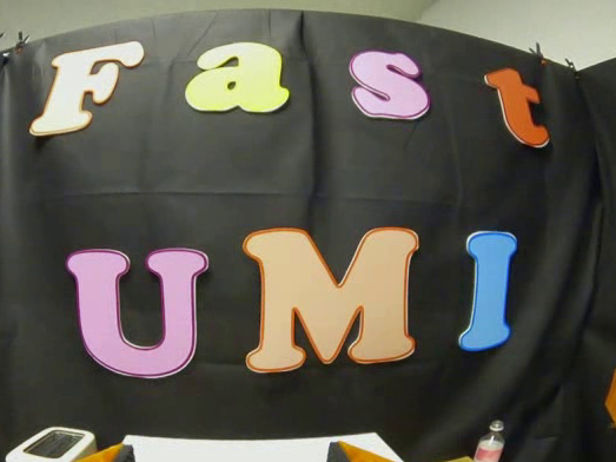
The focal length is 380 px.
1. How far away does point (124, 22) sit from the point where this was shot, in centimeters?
I'd estimate 88.2 centimeters.
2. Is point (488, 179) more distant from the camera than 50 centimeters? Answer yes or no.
Yes
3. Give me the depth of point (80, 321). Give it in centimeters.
67.8 centimeters, roughly.
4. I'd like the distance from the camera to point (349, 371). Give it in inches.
Looks like 28.6 inches.
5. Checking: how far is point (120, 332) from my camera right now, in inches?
It's about 27.1 inches away.
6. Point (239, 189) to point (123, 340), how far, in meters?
I'd say 0.442 meters.
